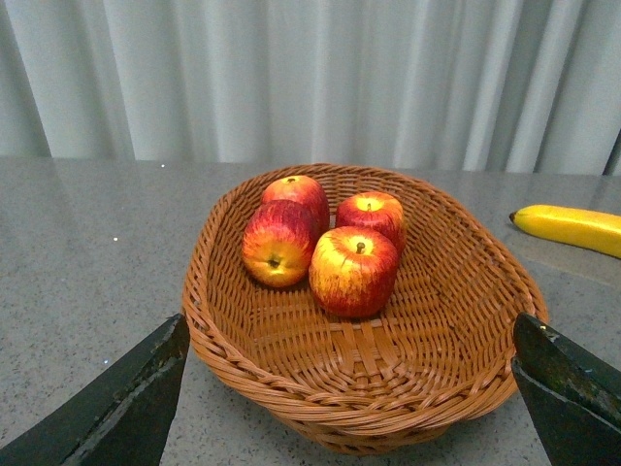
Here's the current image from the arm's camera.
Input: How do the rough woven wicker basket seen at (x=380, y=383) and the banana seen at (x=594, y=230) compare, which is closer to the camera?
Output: The rough woven wicker basket, it seems.
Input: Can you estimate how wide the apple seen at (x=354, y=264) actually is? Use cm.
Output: Best guess: 6.3 centimeters.
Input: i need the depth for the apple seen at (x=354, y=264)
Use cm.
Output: I'd estimate 27.8 centimeters.
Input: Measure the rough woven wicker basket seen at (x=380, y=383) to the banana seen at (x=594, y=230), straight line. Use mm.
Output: My estimate is 331 millimeters.
